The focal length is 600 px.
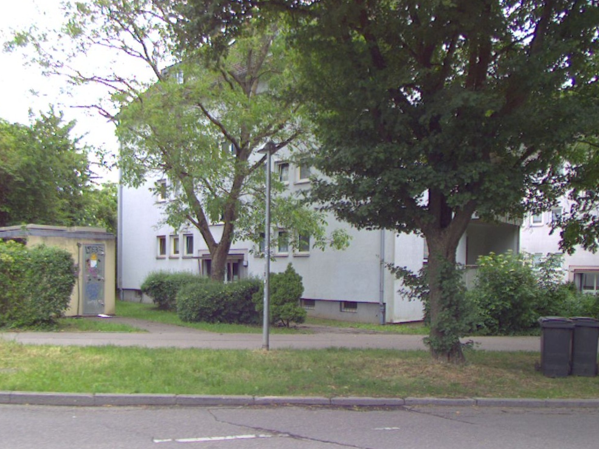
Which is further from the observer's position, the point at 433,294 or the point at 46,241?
the point at 46,241

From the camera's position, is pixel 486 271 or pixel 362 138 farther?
pixel 486 271

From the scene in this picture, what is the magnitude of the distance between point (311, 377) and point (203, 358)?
71.2 inches

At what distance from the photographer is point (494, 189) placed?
9.04 m

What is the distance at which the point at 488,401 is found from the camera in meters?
8.05

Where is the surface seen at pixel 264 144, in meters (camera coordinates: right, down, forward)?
(-0.70, -1.48, 11.92)

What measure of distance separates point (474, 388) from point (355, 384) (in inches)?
69.7

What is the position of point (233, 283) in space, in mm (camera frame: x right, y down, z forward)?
(-2041, 1750, 18387)

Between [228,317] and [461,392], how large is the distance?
10.2 meters

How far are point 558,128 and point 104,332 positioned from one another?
32.3 ft

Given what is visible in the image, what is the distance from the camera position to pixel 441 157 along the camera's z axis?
30.2ft

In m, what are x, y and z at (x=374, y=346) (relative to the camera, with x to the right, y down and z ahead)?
(1.45, 2.32, 11.96)

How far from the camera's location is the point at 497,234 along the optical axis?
28660 millimetres

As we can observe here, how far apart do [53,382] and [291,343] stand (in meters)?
5.83

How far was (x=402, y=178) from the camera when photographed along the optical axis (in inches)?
359

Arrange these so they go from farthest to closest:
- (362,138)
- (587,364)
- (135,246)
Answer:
(135,246) > (587,364) > (362,138)

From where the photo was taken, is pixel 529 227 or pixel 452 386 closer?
pixel 452 386

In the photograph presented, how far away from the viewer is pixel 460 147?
8960mm

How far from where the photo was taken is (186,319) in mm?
16465

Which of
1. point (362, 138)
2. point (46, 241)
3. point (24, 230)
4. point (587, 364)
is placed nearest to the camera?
point (362, 138)

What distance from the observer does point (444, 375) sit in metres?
8.84

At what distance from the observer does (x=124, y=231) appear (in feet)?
105

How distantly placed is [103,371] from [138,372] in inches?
19.9
